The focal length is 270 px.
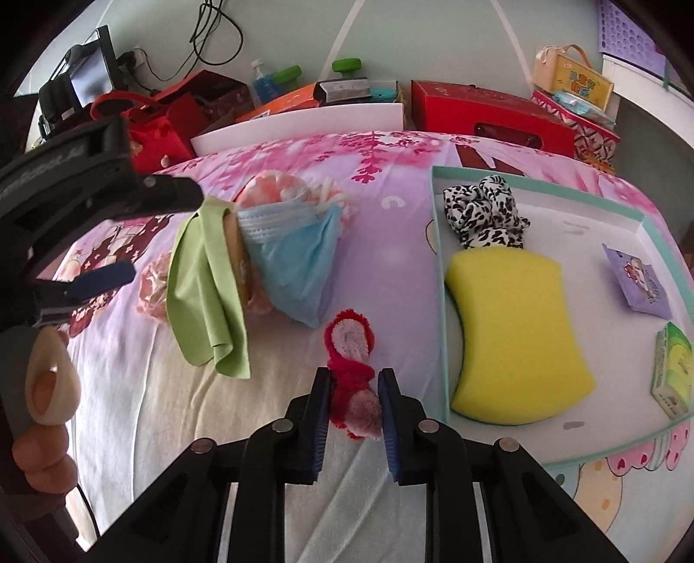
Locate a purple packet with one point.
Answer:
[642,282]

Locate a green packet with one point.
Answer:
[675, 373]

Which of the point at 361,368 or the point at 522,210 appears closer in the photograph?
the point at 361,368

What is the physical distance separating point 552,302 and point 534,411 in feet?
0.195

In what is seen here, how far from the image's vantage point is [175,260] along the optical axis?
0.158m

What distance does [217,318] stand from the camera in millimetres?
115

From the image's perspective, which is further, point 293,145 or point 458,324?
point 293,145

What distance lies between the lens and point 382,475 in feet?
0.355

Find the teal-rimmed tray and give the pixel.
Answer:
(444, 258)

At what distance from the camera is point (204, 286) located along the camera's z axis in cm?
12.2

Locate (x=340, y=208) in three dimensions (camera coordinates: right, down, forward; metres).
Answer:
(-0.008, -0.068, 0.179)

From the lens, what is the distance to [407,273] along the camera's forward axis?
0.572ft

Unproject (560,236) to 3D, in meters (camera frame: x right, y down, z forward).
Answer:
(0.186, -0.062, 0.179)

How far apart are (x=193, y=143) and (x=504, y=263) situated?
22.14 inches

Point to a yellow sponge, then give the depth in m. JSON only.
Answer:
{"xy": [516, 334], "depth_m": 0.107}

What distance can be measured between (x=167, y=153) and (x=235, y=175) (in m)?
0.288

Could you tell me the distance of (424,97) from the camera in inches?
13.62

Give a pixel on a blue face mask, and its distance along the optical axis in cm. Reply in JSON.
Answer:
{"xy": [299, 260], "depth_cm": 13.5}

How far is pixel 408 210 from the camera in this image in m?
0.214

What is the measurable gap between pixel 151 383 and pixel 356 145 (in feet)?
1.118

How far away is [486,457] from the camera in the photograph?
67 millimetres

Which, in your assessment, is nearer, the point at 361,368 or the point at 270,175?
the point at 361,368

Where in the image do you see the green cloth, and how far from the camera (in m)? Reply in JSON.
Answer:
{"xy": [204, 295], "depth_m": 0.120}
